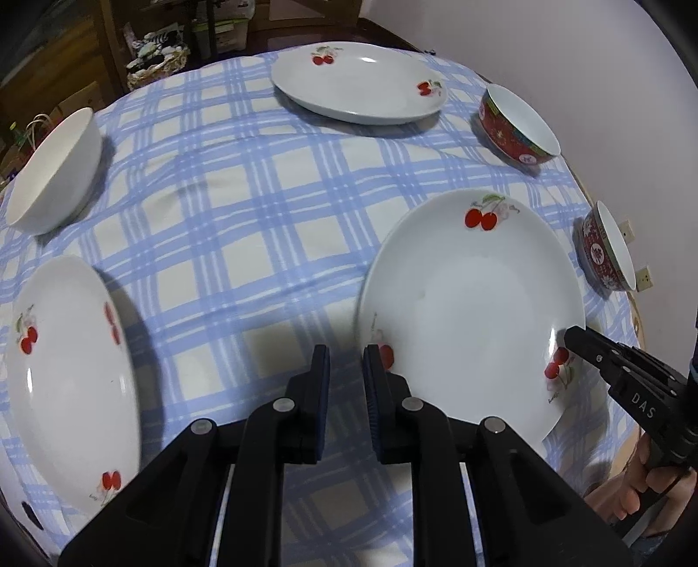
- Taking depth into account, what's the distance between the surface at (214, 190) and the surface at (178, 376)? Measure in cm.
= 12.1
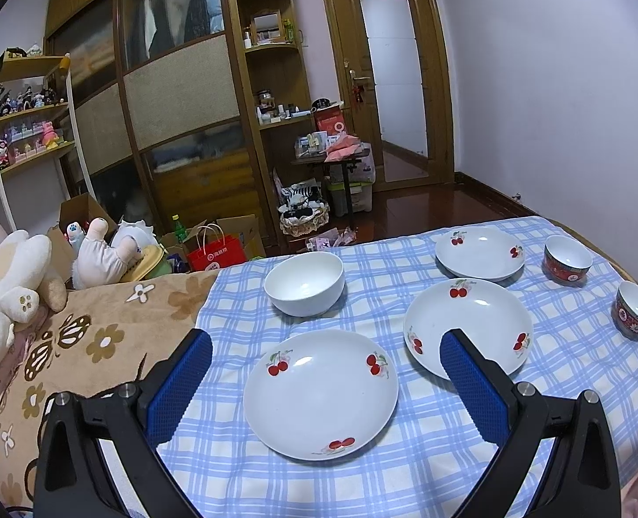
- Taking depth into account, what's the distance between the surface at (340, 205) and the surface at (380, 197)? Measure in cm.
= 46.8
